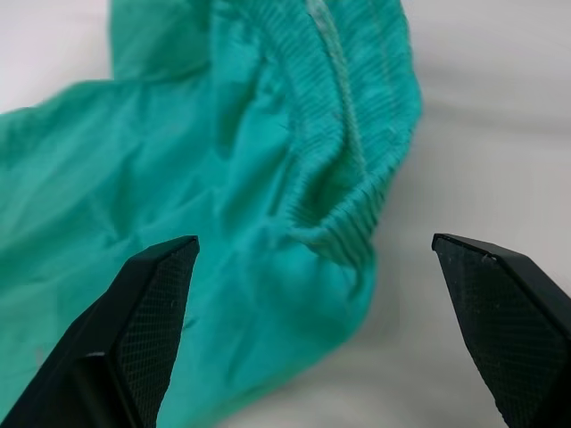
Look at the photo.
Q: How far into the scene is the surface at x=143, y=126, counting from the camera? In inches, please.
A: 8.9 inches
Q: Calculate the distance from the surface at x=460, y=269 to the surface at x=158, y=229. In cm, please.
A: 16.0 centimetres
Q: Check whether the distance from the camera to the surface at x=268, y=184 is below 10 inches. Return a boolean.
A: True
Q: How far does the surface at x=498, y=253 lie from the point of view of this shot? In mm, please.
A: 76 millimetres
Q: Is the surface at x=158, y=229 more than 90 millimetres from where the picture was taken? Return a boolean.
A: True
